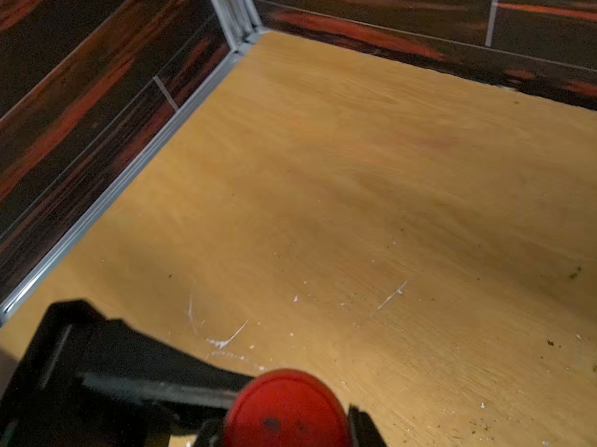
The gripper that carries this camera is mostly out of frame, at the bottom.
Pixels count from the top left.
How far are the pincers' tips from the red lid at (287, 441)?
1.3 cm
